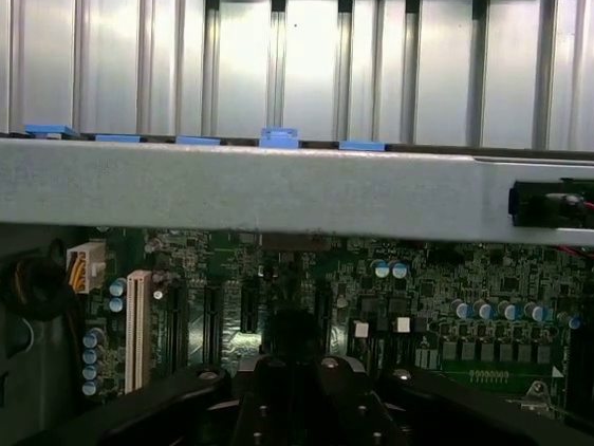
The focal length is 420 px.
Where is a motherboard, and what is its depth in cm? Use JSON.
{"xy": [480, 314], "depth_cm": 22.3}
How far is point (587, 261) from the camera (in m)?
0.229
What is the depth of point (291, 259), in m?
0.232
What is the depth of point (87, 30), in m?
0.249
